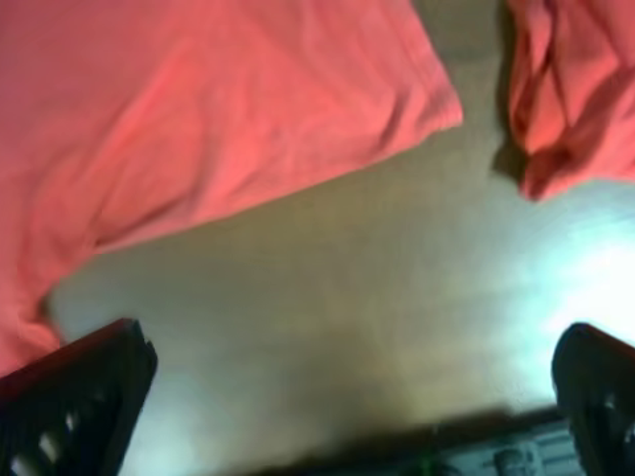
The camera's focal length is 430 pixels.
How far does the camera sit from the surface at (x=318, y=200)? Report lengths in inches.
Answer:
14.4 inches.
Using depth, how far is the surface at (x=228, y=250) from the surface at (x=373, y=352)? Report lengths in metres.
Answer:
0.160 metres.
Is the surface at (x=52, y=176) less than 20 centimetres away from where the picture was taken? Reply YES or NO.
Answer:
NO.
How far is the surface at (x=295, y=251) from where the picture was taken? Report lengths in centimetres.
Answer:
37.8 centimetres.
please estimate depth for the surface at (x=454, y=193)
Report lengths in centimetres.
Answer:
34.8 centimetres.
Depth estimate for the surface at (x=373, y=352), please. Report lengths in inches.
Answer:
15.4 inches.
